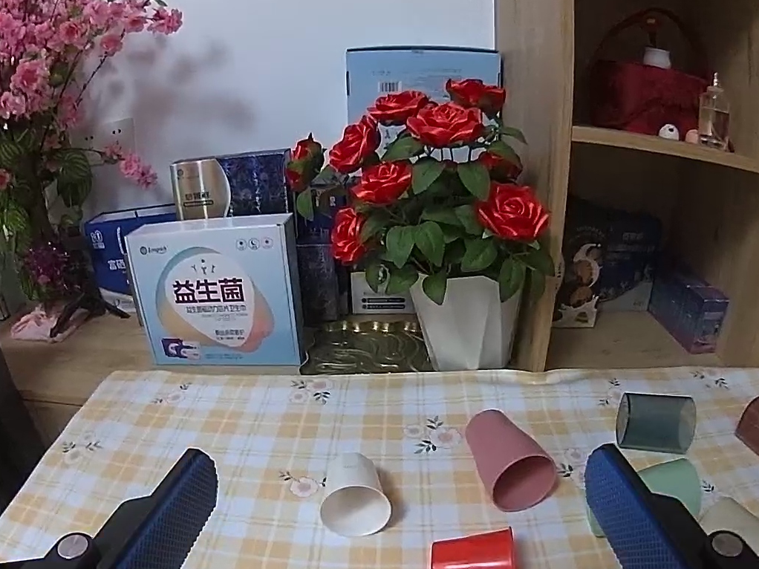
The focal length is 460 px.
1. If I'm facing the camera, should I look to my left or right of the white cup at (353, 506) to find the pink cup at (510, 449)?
left
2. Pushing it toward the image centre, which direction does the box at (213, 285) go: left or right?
right
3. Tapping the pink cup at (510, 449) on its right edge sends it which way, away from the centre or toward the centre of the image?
toward the centre
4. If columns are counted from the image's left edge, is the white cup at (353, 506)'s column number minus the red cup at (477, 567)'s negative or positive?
negative
